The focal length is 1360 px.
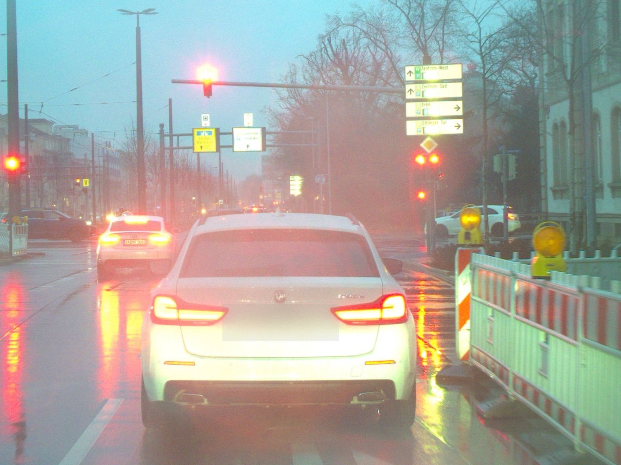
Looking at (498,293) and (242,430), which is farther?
(498,293)

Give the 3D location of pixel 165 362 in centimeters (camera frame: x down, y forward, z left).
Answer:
(77, 803, 86)

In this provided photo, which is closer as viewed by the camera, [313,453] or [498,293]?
[313,453]

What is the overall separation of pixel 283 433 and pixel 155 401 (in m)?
0.79

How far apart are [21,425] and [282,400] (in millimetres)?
1509

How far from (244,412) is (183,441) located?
0.39m

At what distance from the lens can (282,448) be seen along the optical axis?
7999mm

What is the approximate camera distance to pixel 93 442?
788cm

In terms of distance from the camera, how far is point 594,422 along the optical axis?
7.63 meters

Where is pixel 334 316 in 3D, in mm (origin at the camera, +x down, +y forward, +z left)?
(489, 8015, -139)

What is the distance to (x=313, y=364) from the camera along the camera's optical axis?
8.01 metres

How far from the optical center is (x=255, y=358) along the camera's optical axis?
8002mm

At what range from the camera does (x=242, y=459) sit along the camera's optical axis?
792cm

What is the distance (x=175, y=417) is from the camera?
794 cm

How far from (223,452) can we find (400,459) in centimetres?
103

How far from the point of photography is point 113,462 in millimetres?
7856

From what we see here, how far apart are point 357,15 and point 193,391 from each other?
115 ft

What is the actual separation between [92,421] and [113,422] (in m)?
0.14

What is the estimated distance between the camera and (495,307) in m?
12.1

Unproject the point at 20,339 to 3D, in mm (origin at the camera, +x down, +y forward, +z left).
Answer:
(613, 7793, 1665)
